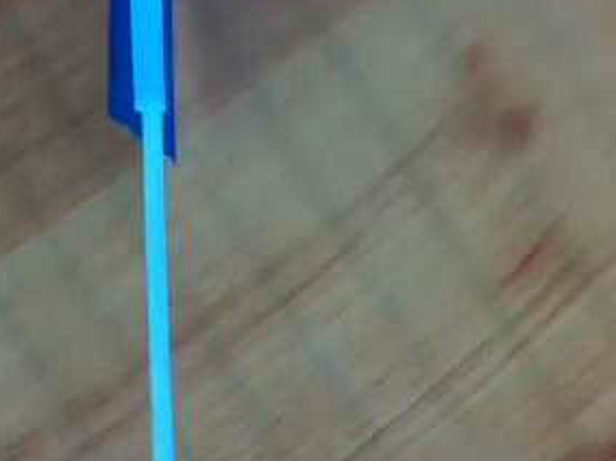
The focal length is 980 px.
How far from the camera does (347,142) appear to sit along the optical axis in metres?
0.37

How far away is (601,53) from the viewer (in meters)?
0.38

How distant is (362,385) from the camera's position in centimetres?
37.0

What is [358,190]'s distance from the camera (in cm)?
36.9

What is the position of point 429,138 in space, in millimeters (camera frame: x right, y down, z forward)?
(44, -34, 373)

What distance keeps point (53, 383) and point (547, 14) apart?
0.23 meters

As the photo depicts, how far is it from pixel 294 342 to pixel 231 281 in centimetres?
3.3

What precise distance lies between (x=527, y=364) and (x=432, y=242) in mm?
58

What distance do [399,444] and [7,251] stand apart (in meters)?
0.17

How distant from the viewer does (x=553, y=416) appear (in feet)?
1.25

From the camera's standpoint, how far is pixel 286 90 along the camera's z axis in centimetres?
36.3

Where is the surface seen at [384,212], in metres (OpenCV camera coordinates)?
(0.028, -0.007, 0.371)

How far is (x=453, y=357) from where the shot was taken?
1.232 feet

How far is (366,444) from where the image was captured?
14.61 inches

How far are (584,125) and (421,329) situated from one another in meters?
0.10

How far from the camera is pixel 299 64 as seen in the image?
36.4cm

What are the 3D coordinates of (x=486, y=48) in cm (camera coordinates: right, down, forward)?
(6.4, -6.6, 37.6)

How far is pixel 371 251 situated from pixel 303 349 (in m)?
0.04
